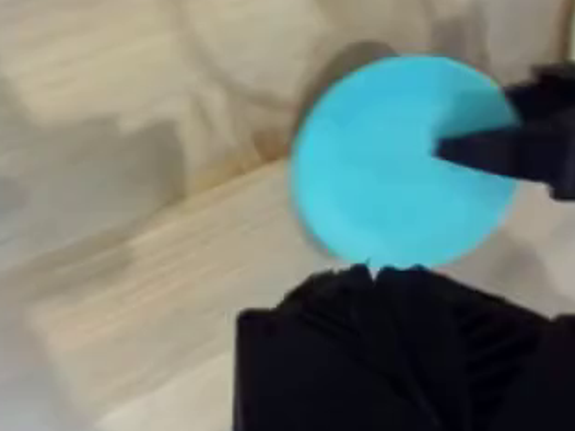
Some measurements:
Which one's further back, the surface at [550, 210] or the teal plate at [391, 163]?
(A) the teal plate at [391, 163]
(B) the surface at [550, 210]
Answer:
B
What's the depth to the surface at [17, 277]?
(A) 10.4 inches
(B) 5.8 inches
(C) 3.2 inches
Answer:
A
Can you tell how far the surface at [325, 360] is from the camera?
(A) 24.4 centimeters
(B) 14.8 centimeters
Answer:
B
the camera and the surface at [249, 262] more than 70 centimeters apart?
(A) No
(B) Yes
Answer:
A
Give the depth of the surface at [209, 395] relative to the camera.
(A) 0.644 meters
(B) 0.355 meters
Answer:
B
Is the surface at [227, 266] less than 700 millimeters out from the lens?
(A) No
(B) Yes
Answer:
B
